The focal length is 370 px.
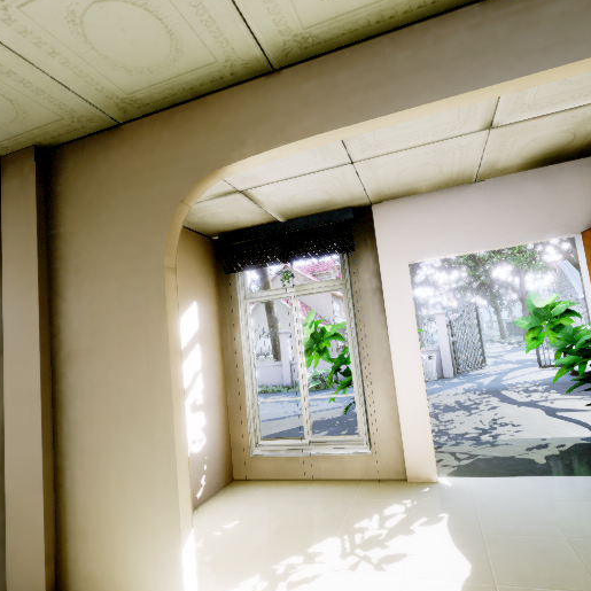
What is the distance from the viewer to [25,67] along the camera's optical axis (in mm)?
1826

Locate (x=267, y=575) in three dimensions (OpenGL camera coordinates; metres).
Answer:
(-0.16, -1.74, -2.24)

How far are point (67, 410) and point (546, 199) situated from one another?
4.05 meters

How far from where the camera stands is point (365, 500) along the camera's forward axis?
3107 mm

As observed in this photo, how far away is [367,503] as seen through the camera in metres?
3.06

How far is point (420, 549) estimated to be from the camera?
2.29m

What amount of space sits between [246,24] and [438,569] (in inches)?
119

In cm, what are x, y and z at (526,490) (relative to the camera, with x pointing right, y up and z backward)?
(192, -162, -289)

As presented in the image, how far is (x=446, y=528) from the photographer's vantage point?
2.49 m

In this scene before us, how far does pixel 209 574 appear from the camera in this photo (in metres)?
2.34

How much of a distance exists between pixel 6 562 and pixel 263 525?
5.31 ft

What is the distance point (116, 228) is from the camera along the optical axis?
2.21 metres

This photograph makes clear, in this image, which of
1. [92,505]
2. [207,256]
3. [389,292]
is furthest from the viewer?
[207,256]

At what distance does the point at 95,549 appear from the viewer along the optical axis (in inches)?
80.2

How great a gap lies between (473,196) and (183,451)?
3.26 meters

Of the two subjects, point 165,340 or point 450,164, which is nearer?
point 165,340

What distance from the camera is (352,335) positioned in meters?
3.73

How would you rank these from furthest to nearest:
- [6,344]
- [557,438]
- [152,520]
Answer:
[557,438]
[6,344]
[152,520]

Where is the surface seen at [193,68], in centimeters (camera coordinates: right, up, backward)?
(-50, 113, -190)

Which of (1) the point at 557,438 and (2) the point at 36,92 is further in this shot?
(1) the point at 557,438

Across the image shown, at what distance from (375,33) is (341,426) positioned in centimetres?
713

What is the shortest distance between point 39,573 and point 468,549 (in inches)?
98.8
